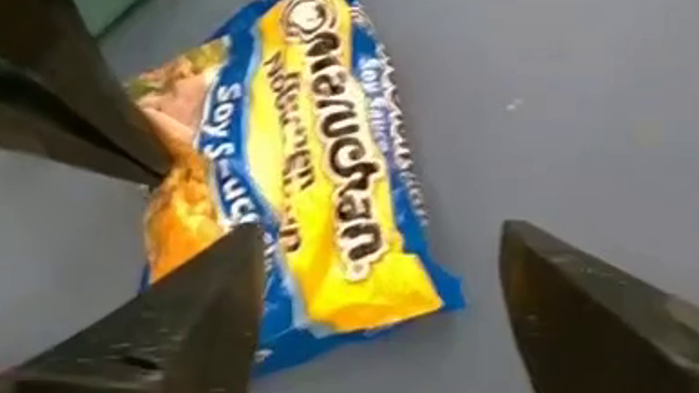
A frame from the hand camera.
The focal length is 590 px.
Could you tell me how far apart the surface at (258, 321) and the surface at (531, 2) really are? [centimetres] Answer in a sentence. The actual distance between the surface at (258, 321) and the surface at (531, 2) is close to 14.6 cm.
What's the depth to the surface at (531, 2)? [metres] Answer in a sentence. Seen from the camera, the surface at (531, 2) lies at a depth of 0.191 m.
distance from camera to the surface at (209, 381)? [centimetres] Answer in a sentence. The surface at (209, 381) lies at roughly 7.5 cm from the camera.
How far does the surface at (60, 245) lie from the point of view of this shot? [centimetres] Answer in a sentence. In this image, the depth of the surface at (60, 245) is roughly 26.1 cm.
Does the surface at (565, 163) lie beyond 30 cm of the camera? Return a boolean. false
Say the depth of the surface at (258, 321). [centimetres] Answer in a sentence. The estimated depth of the surface at (258, 321) from the camera is 9.9 cm.
